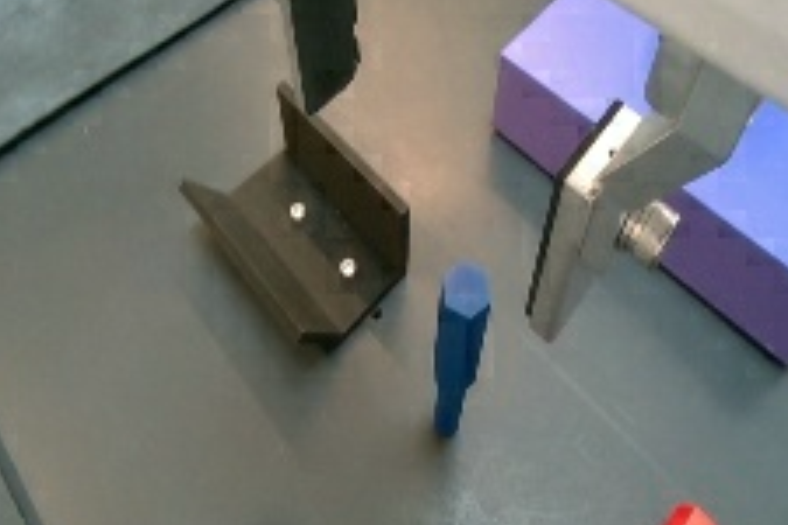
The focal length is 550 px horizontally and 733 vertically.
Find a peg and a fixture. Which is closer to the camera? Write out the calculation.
Peg: pixel (460, 351), depth ~ 24.6 cm
Fixture: pixel (306, 232), depth ~ 36.6 cm
Comparison: 24.6 < 36.6
Closer: peg
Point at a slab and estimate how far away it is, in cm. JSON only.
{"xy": [782, 215], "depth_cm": 31.3}
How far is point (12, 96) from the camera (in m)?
0.403
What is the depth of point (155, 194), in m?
0.389
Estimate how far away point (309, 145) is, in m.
0.367
